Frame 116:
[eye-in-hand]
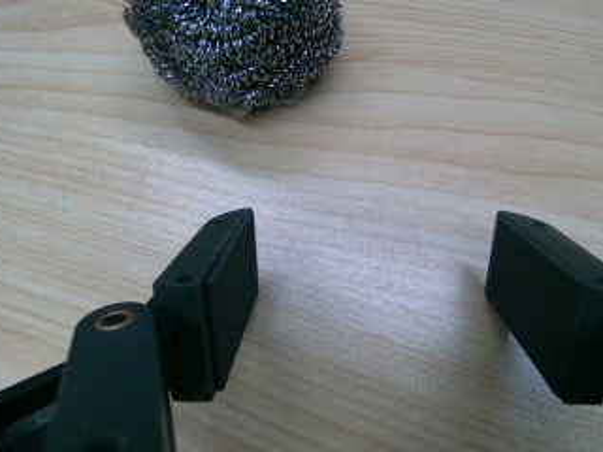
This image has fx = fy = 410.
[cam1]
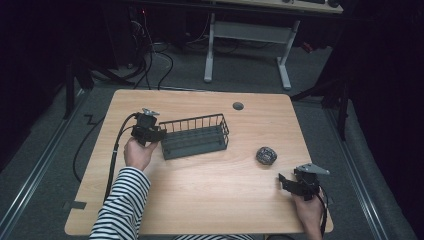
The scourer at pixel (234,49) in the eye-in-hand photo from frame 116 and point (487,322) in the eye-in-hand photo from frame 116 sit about 0.100 m from each other.
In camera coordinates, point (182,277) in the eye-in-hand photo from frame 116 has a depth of 0.068 m.
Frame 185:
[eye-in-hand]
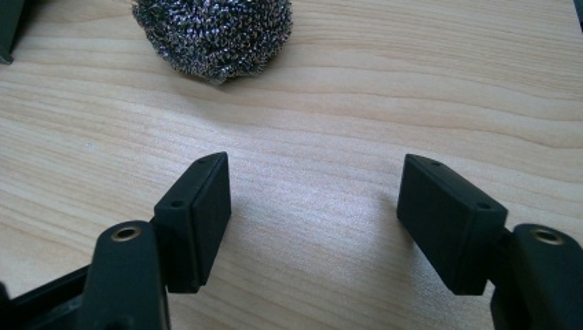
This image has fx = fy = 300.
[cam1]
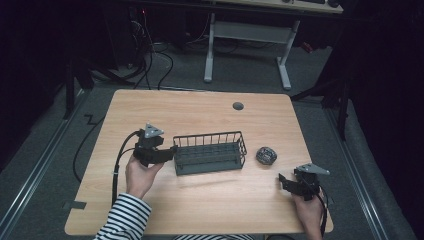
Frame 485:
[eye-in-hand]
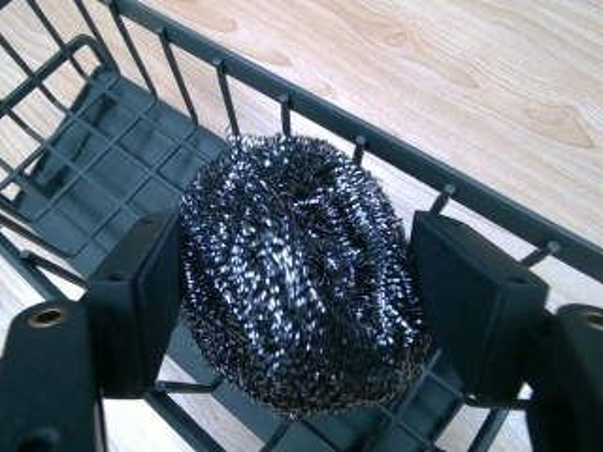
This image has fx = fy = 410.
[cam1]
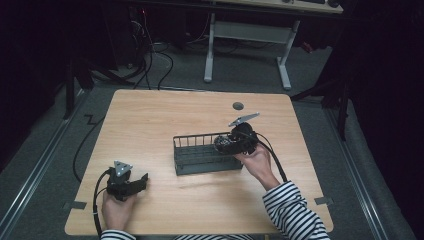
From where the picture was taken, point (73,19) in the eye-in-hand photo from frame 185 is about 0.158 m away.
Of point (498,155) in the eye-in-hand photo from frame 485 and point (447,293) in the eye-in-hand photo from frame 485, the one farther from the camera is point (498,155) in the eye-in-hand photo from frame 485.
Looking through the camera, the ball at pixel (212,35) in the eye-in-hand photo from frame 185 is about 0.112 m away.
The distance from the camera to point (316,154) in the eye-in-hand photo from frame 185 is 0.121 m.
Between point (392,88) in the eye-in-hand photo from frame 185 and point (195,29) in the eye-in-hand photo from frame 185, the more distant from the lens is point (392,88) in the eye-in-hand photo from frame 185.
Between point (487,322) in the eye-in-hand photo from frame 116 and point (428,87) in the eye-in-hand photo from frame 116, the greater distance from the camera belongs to point (428,87) in the eye-in-hand photo from frame 116.
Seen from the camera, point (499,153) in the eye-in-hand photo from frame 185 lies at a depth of 0.122 m.
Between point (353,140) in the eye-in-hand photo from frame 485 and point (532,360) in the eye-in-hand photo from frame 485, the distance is 0.060 m.
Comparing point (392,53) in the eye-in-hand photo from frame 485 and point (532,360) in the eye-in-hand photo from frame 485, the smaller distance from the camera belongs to point (532,360) in the eye-in-hand photo from frame 485.
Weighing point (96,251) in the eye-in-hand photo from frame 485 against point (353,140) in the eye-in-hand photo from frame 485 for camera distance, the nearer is point (353,140) in the eye-in-hand photo from frame 485.
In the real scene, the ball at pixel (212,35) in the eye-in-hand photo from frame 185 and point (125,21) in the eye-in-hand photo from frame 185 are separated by 0.080 m, point to point.
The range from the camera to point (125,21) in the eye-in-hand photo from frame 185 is 0.158 m.
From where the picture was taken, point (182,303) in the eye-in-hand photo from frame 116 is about 0.066 m away.
